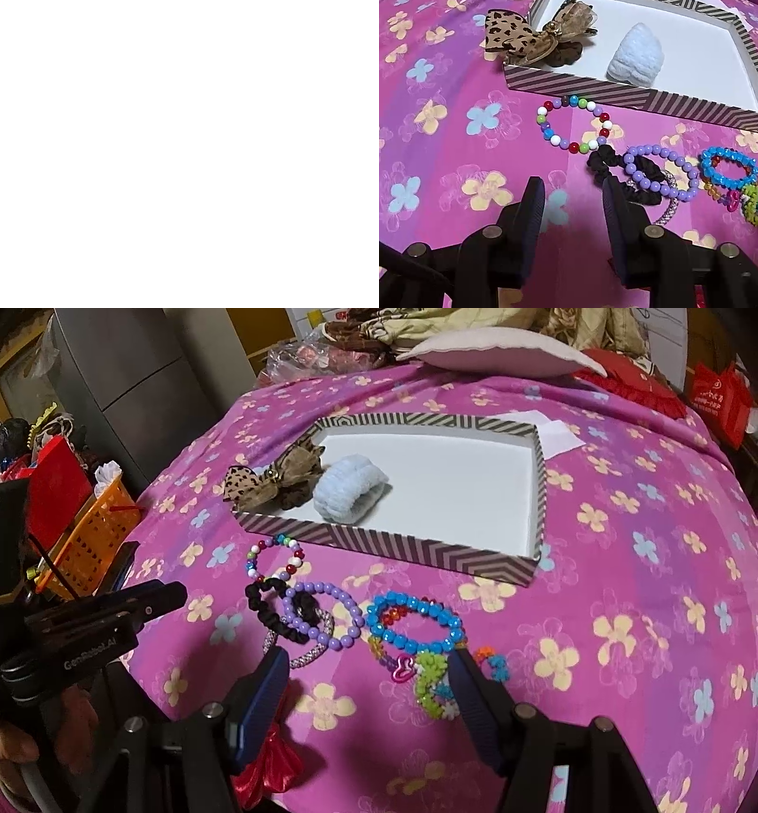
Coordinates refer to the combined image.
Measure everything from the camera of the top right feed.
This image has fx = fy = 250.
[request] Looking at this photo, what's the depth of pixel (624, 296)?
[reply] Its depth is about 0.180 meters.
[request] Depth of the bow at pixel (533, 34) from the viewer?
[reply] Close to 0.239 meters.
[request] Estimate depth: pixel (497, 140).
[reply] That's 0.238 meters.
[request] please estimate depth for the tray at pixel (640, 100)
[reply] Maybe 0.243 meters.
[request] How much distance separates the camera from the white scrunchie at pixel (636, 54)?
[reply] 0.236 meters, roughly.
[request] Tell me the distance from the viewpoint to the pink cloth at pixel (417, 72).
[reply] 0.271 meters from the camera.
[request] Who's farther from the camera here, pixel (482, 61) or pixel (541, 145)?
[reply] Pixel (482, 61) is farther.
